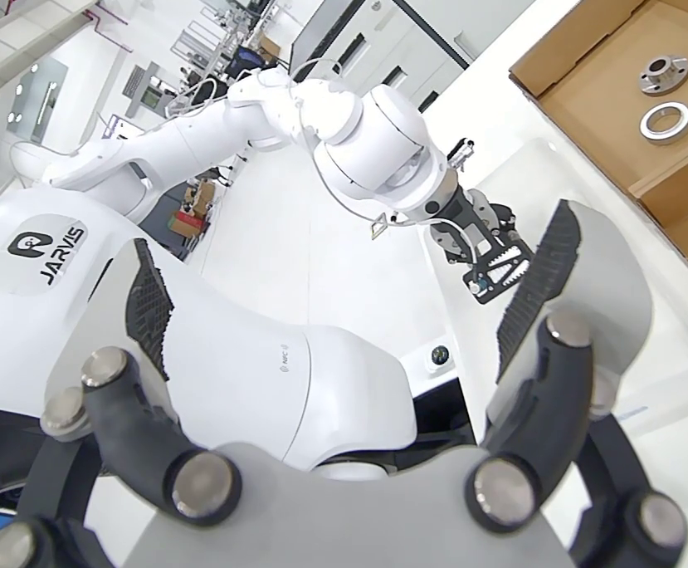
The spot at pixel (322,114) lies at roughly 37.2 centimeters from the camera.
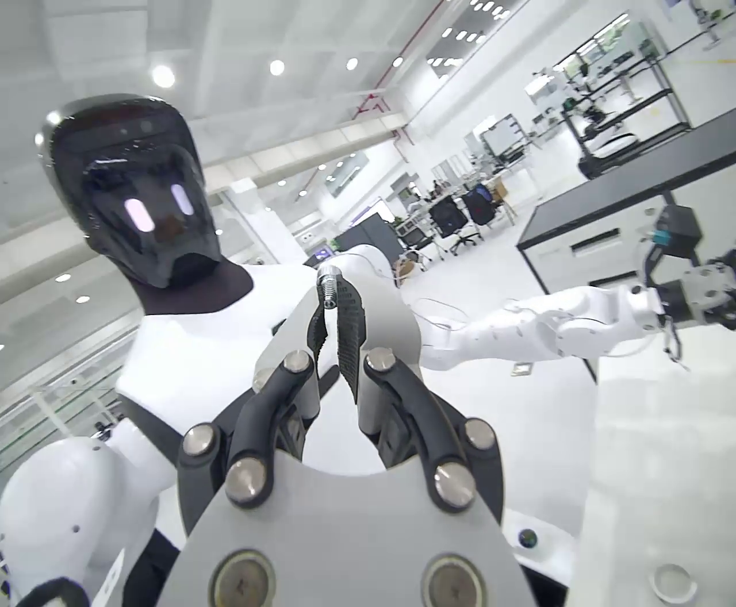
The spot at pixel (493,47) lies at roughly 451.9 centimeters from the camera.
